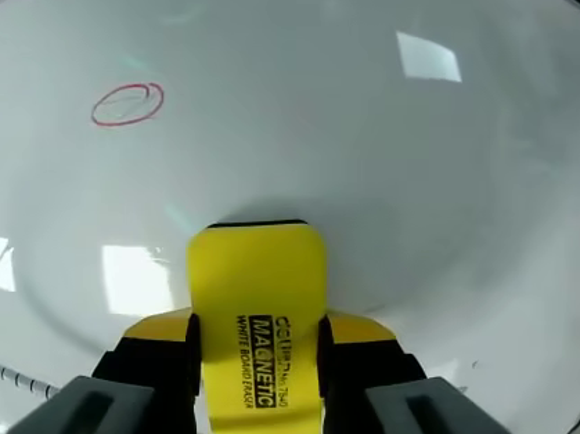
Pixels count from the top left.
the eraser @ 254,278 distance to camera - 10 centimeters.
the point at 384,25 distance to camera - 12 centimeters.
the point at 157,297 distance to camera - 12 centimeters.
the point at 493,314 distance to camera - 14 centimeters.
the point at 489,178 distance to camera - 13 centimeters.
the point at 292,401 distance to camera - 10 centimeters.
